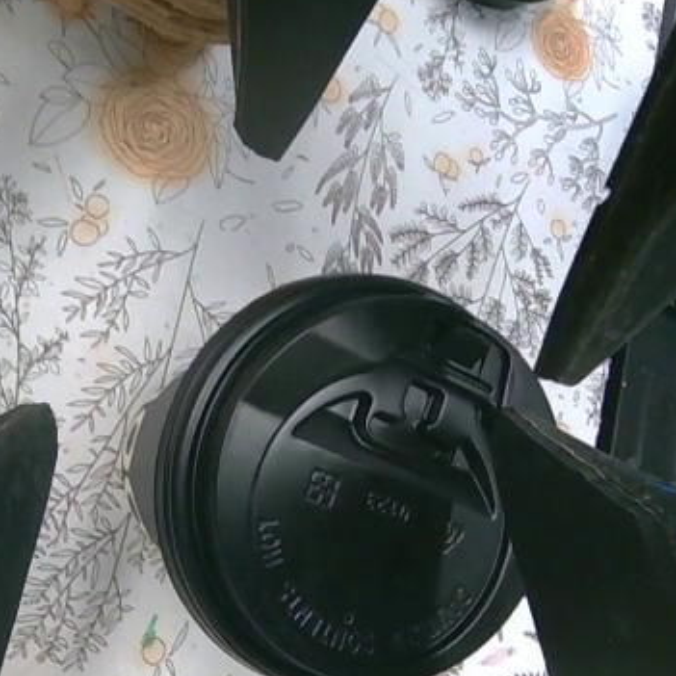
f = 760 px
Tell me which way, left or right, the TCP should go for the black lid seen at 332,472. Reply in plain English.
Hmm, right.
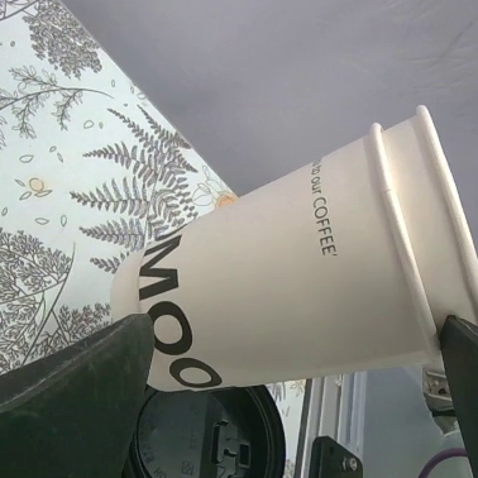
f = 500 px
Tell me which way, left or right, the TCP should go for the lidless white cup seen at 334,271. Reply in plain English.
Hmm, right.
